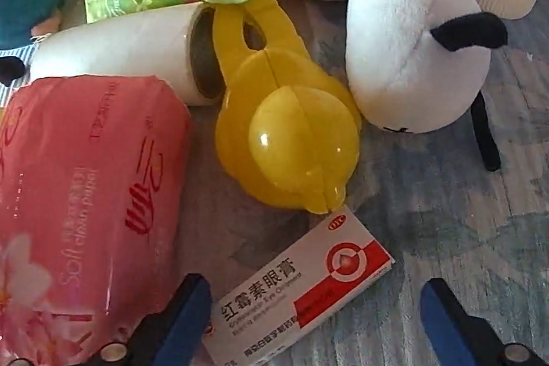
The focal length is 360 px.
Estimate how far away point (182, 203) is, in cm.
14.8
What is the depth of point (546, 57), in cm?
14.8
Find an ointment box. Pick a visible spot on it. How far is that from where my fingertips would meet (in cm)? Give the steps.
Where the fingertips would meet: at (314, 287), depth: about 12.9 cm
Ointment box: at (302, 294), depth: about 11.5 cm
Ahead = object depth - fingertip depth = 11.5 - 12.9 = -1.4 cm
Right of the fingertips: about -0.4 cm
Down from the fingertips: about -0.1 cm
Distance = sqrt(ahead^2 + right^2 + down^2) = sqrt((-1.4)^2 + (-0.4)^2 + (-0.1)^2) = 1.5 cm
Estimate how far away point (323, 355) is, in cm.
12.4
